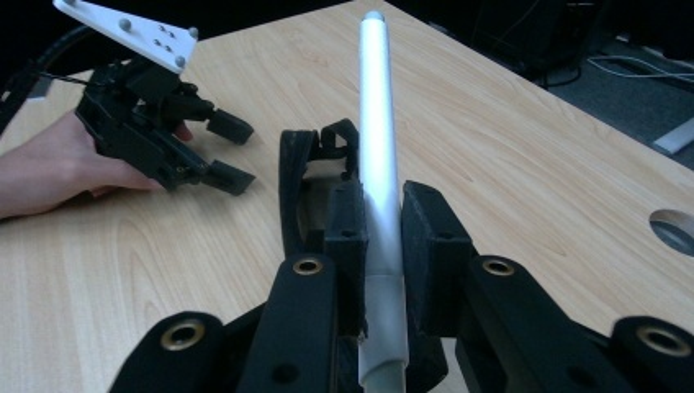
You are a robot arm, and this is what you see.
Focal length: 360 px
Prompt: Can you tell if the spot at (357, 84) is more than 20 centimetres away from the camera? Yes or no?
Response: Yes

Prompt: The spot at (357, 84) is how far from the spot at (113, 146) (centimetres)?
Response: Best guess: 26.4 centimetres.

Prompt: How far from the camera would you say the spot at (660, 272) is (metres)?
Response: Its depth is about 0.272 metres.

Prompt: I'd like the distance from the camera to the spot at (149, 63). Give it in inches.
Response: 9.7 inches.

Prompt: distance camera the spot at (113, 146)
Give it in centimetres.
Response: The spot at (113, 146) sits about 25.8 centimetres away.

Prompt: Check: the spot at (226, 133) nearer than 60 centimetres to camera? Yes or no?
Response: Yes

